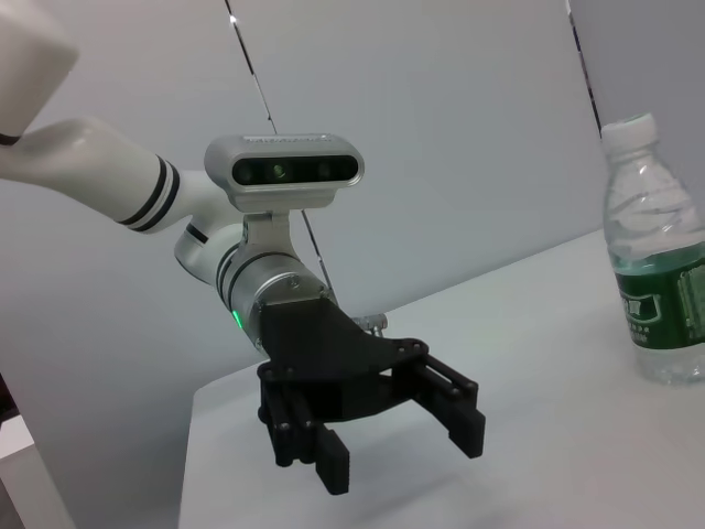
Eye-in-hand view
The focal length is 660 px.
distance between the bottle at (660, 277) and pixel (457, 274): 450 mm
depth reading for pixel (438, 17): 816 mm
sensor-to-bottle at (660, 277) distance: 426 mm
